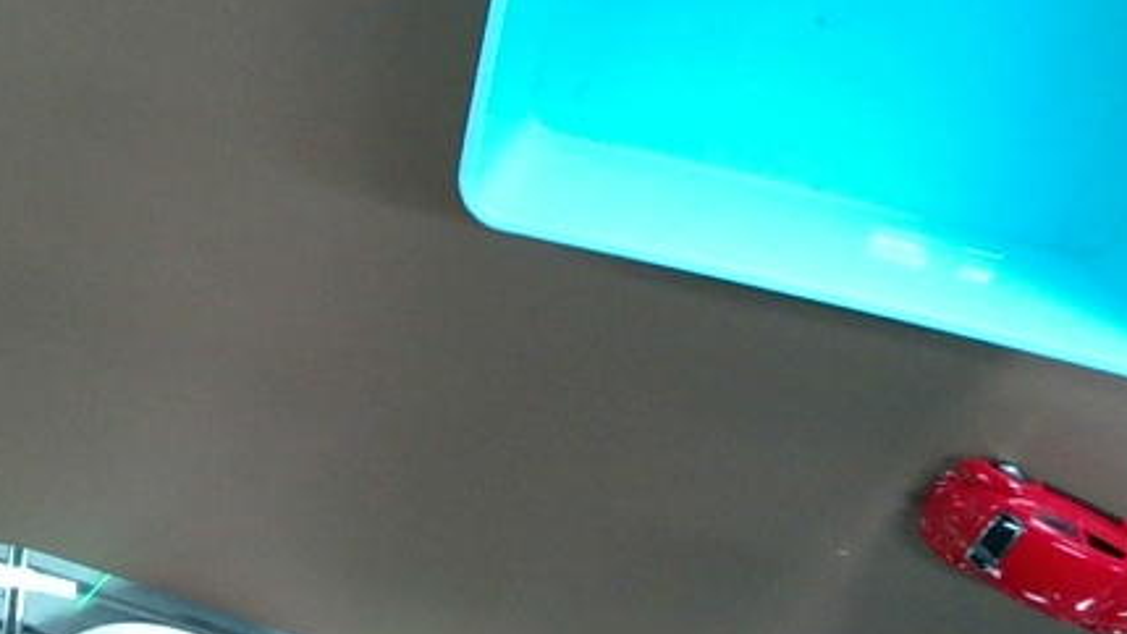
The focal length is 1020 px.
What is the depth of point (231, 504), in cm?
46.5
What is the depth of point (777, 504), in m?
0.43
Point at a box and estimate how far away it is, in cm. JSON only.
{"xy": [748, 226], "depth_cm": 33.0}
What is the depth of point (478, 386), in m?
0.43
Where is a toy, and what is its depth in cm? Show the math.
Pixel: (1054, 543)
Edges: (1025, 603), (1073, 495)
Size in pixels = √((1073 - 1025)² + (603 - 495)²) = 118 px
Actual size ≈ 4.7 cm
Distance = focal length × actual size / size in pixels = 1020 × 4.7 / 118 = 40.6 cm
